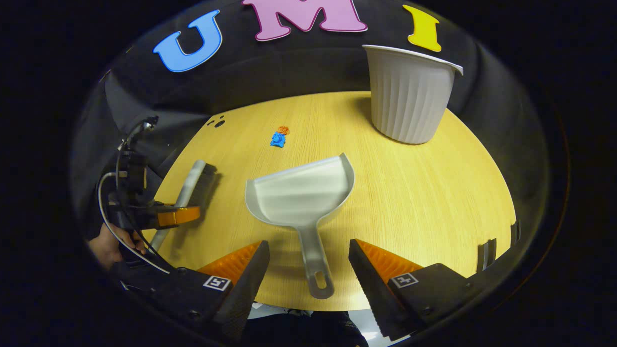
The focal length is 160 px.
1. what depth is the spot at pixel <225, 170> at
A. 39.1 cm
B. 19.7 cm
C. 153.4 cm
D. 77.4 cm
A
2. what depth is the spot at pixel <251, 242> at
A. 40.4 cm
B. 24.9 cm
B
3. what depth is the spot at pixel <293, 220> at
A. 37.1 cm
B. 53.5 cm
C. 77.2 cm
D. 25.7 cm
D
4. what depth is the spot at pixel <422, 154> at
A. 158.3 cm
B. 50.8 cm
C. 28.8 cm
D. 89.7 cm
C
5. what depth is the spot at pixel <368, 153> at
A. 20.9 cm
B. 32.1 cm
B
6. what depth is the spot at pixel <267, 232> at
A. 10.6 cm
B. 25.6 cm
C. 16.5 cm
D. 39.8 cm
B
